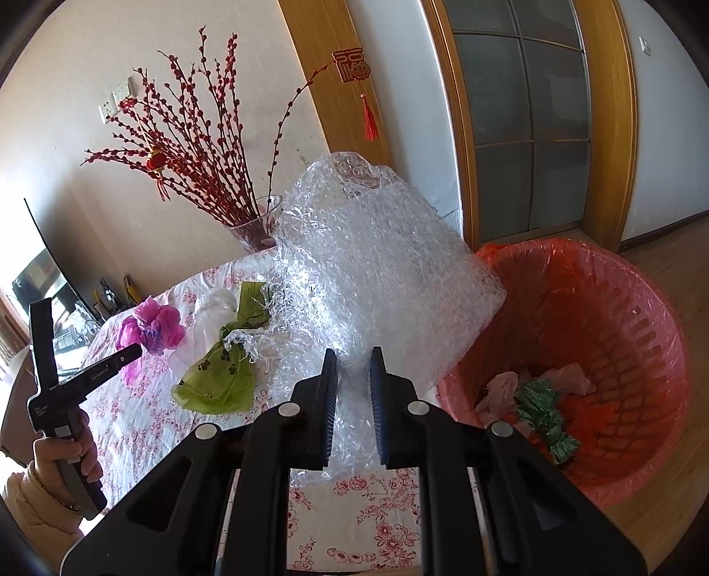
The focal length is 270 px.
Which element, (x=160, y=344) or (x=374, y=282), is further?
(x=160, y=344)

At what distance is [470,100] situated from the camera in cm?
82.4

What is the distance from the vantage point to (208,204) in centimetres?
46.3

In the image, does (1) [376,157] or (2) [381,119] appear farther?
(1) [376,157]

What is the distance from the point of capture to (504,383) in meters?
0.350

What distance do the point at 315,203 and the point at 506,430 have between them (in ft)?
0.468

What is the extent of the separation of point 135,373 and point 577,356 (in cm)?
64.9

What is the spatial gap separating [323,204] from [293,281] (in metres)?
0.049

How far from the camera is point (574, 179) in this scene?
3.321 feet

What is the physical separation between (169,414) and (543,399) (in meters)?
0.467

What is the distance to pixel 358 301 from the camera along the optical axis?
0.124 metres

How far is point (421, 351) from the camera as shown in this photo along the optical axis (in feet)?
0.422

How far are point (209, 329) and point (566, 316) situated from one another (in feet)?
1.495

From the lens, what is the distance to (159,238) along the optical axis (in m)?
0.807

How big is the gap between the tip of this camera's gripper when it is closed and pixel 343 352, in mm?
19

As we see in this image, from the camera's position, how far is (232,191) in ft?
1.527

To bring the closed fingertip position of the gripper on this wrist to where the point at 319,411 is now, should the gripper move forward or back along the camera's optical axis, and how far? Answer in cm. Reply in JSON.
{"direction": "back", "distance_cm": 5.4}

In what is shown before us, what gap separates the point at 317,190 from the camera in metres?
0.156

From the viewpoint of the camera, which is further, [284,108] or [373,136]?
[284,108]

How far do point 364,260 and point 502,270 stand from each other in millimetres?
196

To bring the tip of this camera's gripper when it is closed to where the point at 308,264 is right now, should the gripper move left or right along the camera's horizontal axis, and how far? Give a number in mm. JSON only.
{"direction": "left", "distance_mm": 23}

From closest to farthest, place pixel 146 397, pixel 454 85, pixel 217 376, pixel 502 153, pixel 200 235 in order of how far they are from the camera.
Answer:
pixel 217 376, pixel 146 397, pixel 454 85, pixel 200 235, pixel 502 153

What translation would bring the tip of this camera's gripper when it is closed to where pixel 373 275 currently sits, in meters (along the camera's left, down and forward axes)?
(-0.008, -0.042, 0.001)

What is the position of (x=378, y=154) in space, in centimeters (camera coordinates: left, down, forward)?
(-6.9, -36.8, 69.0)

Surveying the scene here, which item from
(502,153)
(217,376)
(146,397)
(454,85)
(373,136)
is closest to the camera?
(217,376)

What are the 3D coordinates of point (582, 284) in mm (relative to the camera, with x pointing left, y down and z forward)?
(-280, -4, 247)

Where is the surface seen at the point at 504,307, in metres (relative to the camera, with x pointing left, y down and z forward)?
(-0.171, 0.022, 0.276)
